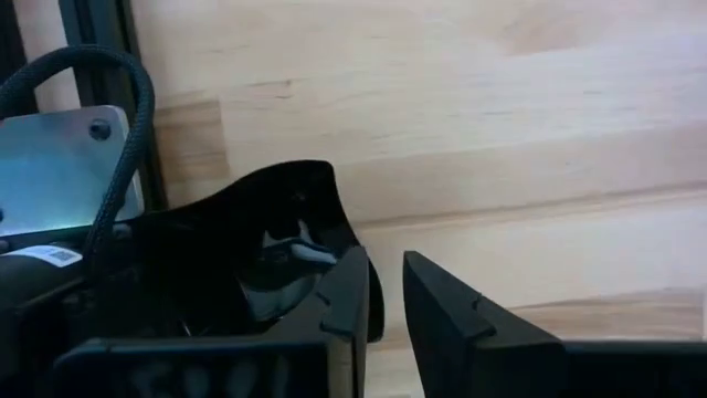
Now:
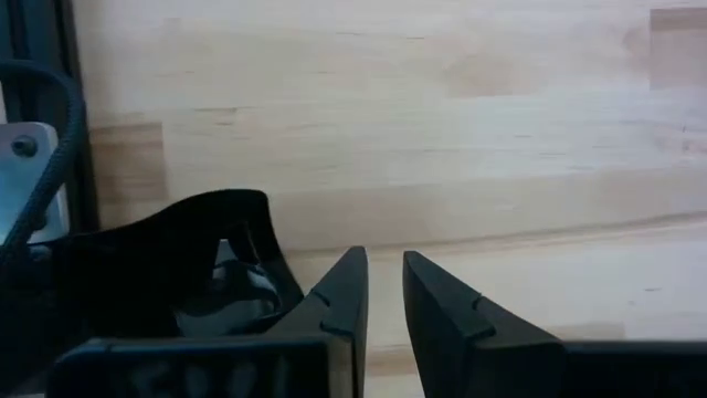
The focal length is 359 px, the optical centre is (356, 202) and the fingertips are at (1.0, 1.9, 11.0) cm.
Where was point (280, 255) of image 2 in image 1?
[346, 227]
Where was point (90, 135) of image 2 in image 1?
[154, 116]
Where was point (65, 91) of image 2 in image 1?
[133, 73]
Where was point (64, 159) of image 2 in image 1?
[141, 139]
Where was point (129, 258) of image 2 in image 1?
[201, 234]
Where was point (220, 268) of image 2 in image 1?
[284, 242]
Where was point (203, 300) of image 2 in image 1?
[269, 276]
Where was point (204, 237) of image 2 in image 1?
[272, 211]
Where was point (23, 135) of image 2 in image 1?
[97, 118]
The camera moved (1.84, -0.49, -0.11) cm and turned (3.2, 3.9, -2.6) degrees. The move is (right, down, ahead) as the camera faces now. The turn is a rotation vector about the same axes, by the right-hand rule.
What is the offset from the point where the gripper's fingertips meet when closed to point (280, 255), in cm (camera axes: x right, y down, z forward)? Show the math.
In image 1: (346, 227)
Lens distortion: small
Corrected for the turn = (346, 227) rotated by (-3.2, -3.9, 2.6) degrees = (320, 246)
Parallax in x = 320 − 280 = 40 px
Pixels from centre = 320 − 356 = -36 px
Depth = (focal length × move right − pixels from centre × move ahead) / parallax = (359 × 1.84 − (-36) × (-0.11)) / 40 = (660.56 − 3.96) / 40 = 656.6 / 40 = 16.4 cm
Right of the camera = (x − centre x) × depth / focal length = (280 − 356) × 16.4 / 359 = -3.5 cm
Down from the camera = (y − centre y) × depth / focal length = (255 − 202) × 16.4 / 359 = 2.4 cm
Offset = (right, down, depth) − fingertips = (-3.5, 2.4, 16.4) − (1.0, 1.9, 11.0) = (-4.5, 0.5, 5.4) cm
Between the fingers? no
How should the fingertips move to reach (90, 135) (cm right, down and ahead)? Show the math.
In image 1: (154, 116)
Lens distortion: small
Corrected for the turn = (154, 116) rotated by (-3.2, -3.9, 2.6) degrees = (127, 124)
Parallax in x = 127 − 90 = 37 px
Pixels from centre = 127 − 356 = -229 px
Depth = (focal length × move right − pixels from centre × move ahead) / parallax = (359 × 1.84 − (-229) × (-0.11)) / 37 = (660.56 − 25.19) / 37 = 635.37 / 37 = 17.2 cm
Right of the camera ≈ -13.0 cm
Down from the camera ≈ -3.2 cm
Offset = (right, down, depth) − fingertips = (-13.0, -3.2, 17.2) − (1.0, 1.9, 11.0) = (-14.0, -5.1, 6.2) cm
Between the fingers? no
